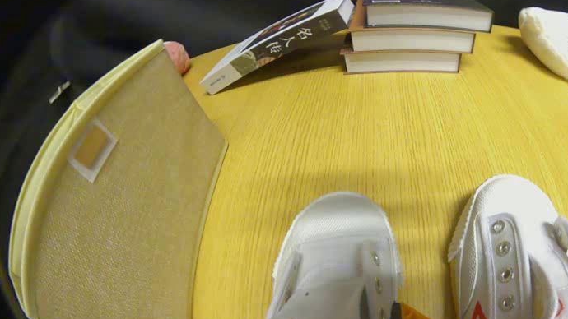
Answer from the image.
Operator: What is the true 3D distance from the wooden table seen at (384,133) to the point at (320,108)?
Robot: approximately 10 cm
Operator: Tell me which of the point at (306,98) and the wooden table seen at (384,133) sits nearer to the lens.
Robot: the wooden table seen at (384,133)
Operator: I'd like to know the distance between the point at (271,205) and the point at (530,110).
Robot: approximately 33 cm
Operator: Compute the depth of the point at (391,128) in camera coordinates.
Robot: approximately 27 cm
